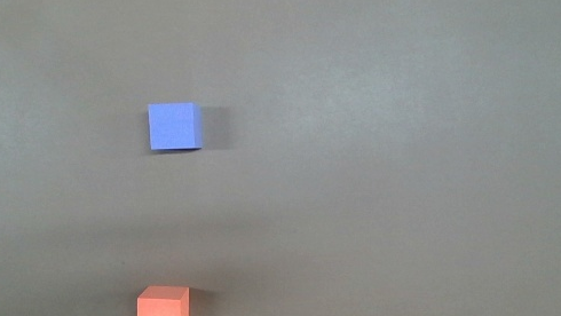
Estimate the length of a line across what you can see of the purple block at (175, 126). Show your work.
Physical size ~ 6.1 cm
Edges: (174, 103), (176, 150)
Size in pixels = sqrt((176 - 174)**2 + (150 - 103)**2) = 47 px
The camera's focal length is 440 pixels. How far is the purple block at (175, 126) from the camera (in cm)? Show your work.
Distance = focal length * physical size / size in pixels = 440 * 6.1 / 47 = 57.1 cm
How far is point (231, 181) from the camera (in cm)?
65.2
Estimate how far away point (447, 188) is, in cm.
64.1
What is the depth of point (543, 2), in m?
0.603
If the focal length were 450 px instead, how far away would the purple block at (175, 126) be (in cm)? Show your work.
Distance = focal length * physical size / size in pixels = 450 * 6.1 / 47 = 58.4 cm
